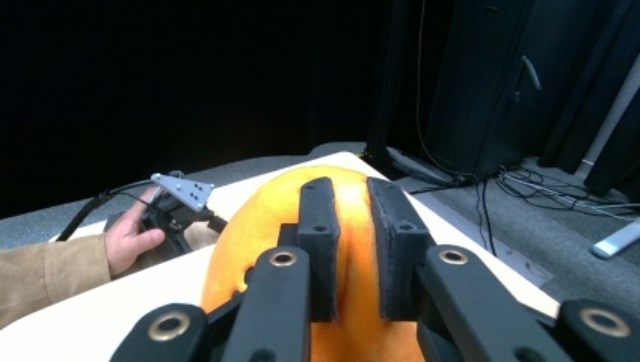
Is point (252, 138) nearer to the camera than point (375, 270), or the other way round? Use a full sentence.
Looking at point (375, 270) and point (252, 138), the camera sits closer to point (375, 270).
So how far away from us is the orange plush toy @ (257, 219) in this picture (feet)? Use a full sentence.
In this image, the depth of the orange plush toy @ (257, 219) is roughly 0.4 ft.
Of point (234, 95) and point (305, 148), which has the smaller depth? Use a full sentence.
Of the two, point (234, 95) and point (305, 148), the one nearest the camera is point (234, 95).
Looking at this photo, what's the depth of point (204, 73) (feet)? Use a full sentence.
From the look of it, point (204, 73) is 4.6 ft from the camera.
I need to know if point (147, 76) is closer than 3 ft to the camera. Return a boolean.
false
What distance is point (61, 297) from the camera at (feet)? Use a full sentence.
The camera is separated from point (61, 297) by 1.3 ft.
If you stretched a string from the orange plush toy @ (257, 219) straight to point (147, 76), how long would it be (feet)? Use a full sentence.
The distance of the orange plush toy @ (257, 219) from point (147, 76) is about 4.7 ft.
